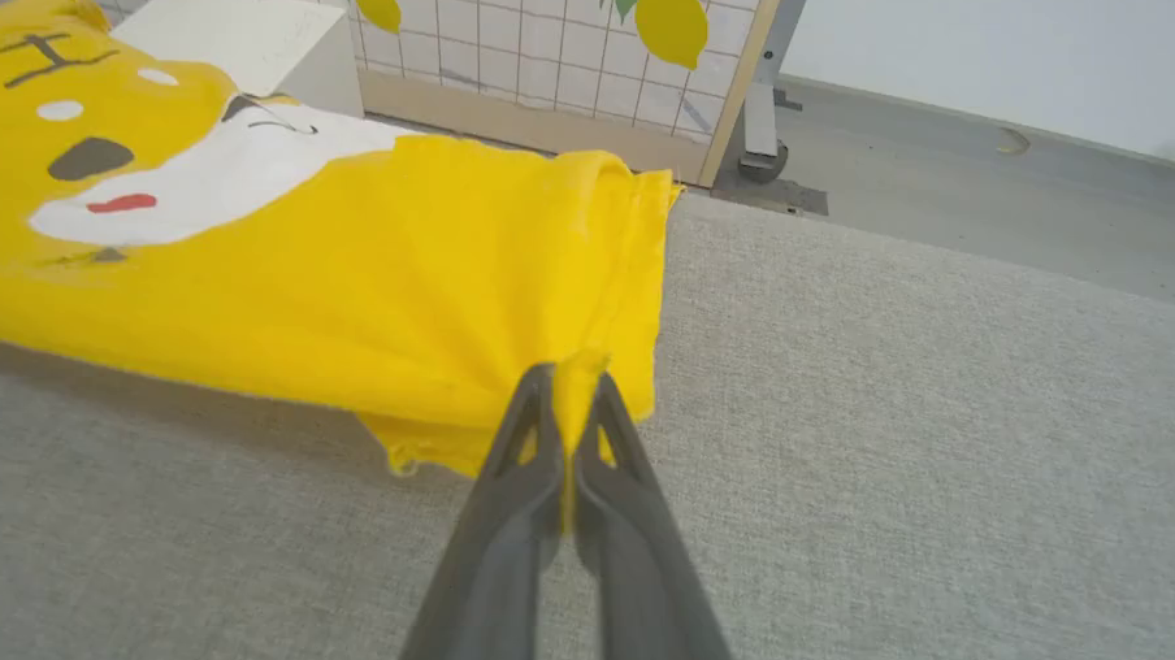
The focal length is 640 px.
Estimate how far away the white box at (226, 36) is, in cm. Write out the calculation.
Real size ~ 25.3 cm
Opposite edges: (128, 16), (354, 62)
Size in pixels = sqrt((354 - 128)**2 + (62 - 16)**2) = 231 px
Depth = focal length * real size / size in pixels = 640 * 25.3 / 231 = 70.1 cm
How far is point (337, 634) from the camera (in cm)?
15.0
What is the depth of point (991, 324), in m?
0.247
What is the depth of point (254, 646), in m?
0.147
